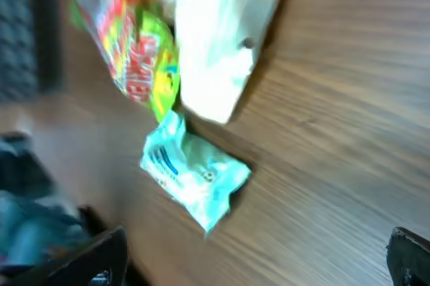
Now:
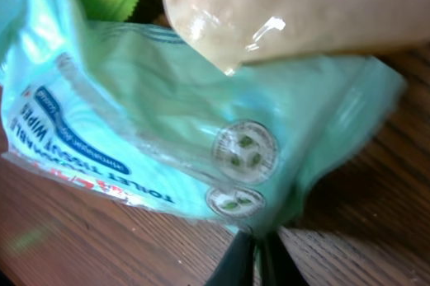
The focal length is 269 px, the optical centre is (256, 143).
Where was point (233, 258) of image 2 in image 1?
on the gripper
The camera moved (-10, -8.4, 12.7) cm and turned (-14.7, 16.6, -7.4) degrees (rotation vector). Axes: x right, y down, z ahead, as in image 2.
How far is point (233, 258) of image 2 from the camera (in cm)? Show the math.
In image 1: it moves with the camera, so can't triangulate
Depth: about 6.9 cm
